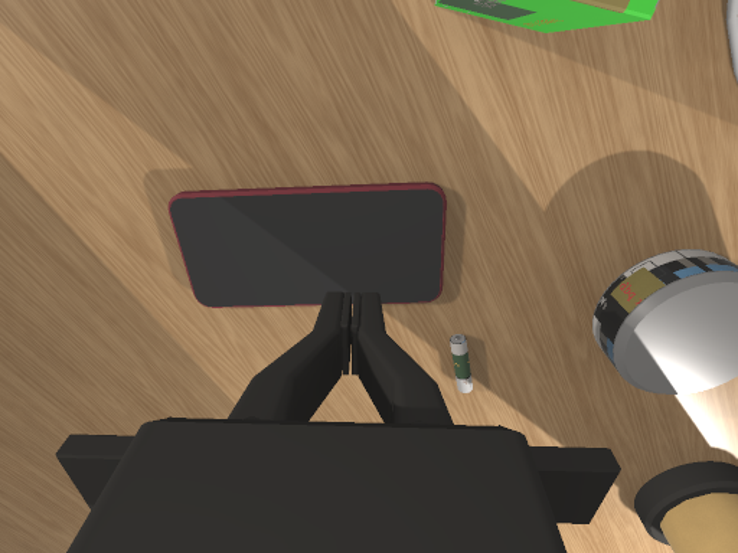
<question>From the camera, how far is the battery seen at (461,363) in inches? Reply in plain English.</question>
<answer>The battery seen at (461,363) sits about 10.4 inches away.</answer>
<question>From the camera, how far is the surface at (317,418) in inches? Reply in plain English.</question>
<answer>The surface at (317,418) sits about 12.2 inches away.</answer>
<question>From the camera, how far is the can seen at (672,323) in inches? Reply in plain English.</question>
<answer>The can seen at (672,323) sits about 8.5 inches away.</answer>
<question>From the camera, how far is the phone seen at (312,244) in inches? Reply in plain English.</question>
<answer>The phone seen at (312,244) sits about 9.0 inches away.</answer>
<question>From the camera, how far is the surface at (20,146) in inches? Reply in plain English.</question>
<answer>The surface at (20,146) sits about 8.5 inches away.</answer>
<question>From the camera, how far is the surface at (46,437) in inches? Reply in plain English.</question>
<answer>The surface at (46,437) sits about 13.0 inches away.</answer>
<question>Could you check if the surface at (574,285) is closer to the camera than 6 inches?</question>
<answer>no</answer>
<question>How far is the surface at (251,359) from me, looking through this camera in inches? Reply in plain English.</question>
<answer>Looks like 11.1 inches.</answer>
